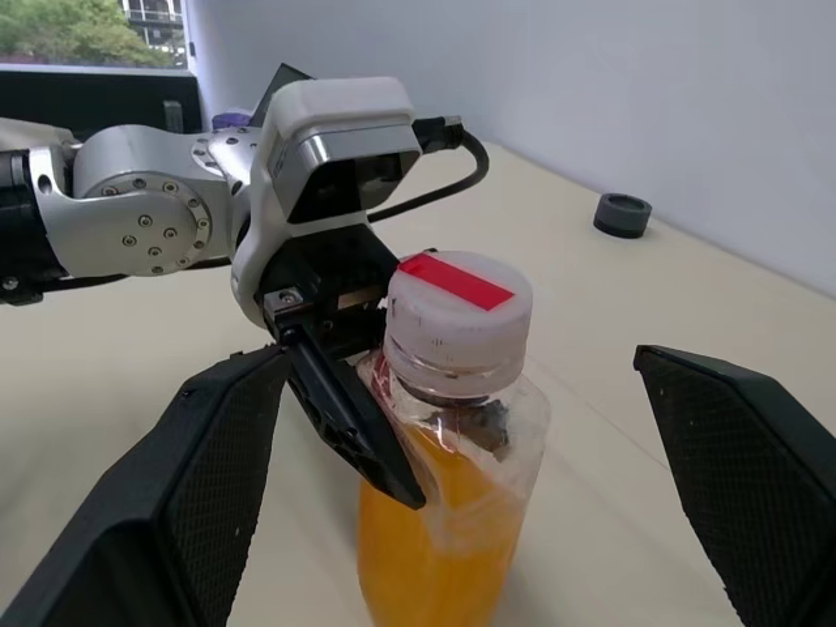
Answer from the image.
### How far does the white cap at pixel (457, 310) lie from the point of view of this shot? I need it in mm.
Looks like 136mm.

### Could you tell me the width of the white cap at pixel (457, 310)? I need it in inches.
The white cap at pixel (457, 310): about 1.5in.

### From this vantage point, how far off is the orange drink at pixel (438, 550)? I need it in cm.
About 16.7cm.

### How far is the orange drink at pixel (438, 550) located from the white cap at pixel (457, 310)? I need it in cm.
Approximately 8.5cm.

